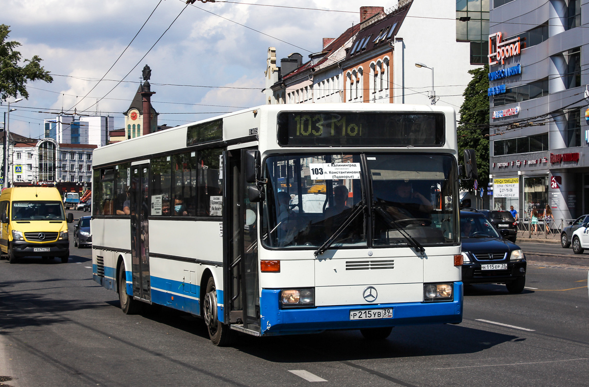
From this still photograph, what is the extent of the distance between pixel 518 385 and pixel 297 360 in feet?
8.29

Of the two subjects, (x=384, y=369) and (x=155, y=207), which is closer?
(x=384, y=369)

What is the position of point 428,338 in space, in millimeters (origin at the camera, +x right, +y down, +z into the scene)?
(1720, 1861, 10188)

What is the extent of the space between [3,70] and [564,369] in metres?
30.1

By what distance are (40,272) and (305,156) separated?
59.1 ft

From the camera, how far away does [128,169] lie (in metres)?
13.5

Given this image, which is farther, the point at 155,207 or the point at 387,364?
the point at 155,207

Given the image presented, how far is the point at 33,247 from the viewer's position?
2828 cm

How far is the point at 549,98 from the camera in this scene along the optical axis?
48.3 m

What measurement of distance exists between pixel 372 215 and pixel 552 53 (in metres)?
42.6

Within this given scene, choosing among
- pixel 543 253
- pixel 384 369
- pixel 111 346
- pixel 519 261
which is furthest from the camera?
pixel 543 253

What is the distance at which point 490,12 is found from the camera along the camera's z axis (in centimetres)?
5531

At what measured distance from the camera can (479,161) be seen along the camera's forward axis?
64250 millimetres

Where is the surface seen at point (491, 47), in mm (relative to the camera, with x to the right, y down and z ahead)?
(13530, -10042, 54594)

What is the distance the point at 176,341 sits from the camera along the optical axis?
10.3 m

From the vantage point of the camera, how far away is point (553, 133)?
47.7 metres

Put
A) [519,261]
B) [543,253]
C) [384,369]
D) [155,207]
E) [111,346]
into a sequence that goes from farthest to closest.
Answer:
[543,253] > [519,261] > [155,207] > [111,346] > [384,369]

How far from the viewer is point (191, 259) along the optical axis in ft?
34.2

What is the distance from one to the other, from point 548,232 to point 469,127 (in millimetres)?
18305

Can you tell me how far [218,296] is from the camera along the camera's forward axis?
9.40m

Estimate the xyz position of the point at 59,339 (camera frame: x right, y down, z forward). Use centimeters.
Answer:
(-311, 194, 1054)

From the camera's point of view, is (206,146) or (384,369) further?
(206,146)

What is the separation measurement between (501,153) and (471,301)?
41755 mm
